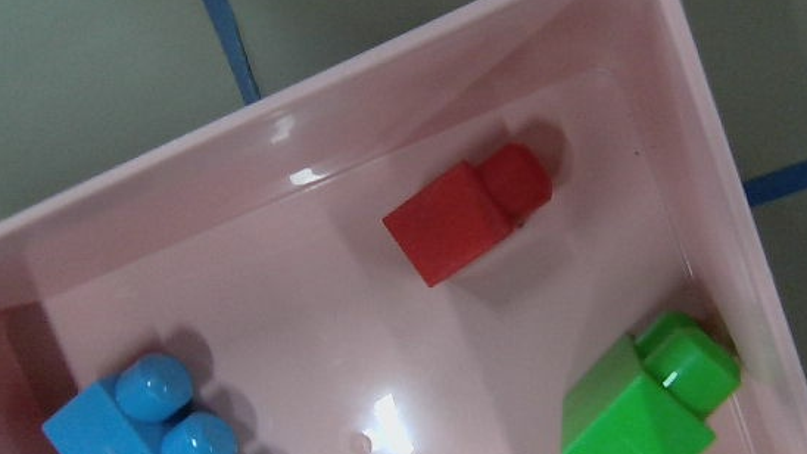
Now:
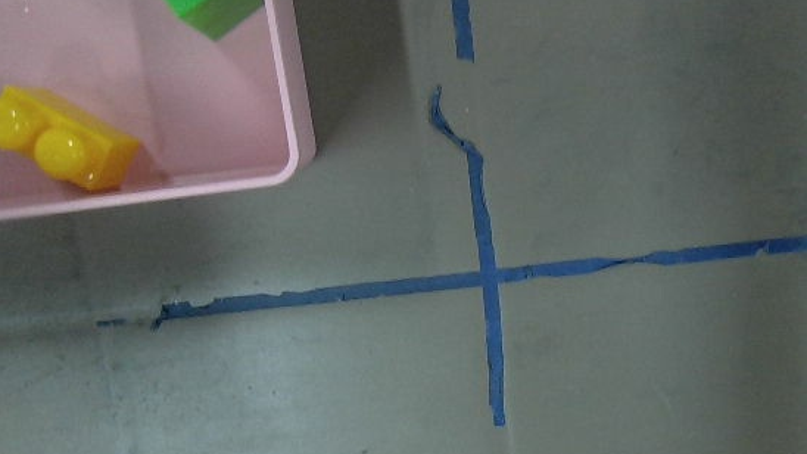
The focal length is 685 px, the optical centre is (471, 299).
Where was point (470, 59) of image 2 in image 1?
out of view
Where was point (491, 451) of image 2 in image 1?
out of view
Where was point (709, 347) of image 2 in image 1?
out of view
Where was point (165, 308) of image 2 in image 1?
out of view
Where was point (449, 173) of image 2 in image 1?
out of view
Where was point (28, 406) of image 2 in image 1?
out of view
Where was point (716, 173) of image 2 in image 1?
out of view
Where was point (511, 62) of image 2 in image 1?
out of view
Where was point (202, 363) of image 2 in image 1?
out of view
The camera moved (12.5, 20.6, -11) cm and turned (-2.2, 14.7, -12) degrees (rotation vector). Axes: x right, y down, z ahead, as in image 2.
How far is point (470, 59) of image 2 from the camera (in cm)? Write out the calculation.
Same point in image 1: out of view, so can't triangulate
Depth by eye ~ 41.4 cm
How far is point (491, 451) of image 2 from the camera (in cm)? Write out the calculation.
Same point in image 1: out of view, so can't triangulate
Depth by eye ~ 46.3 cm
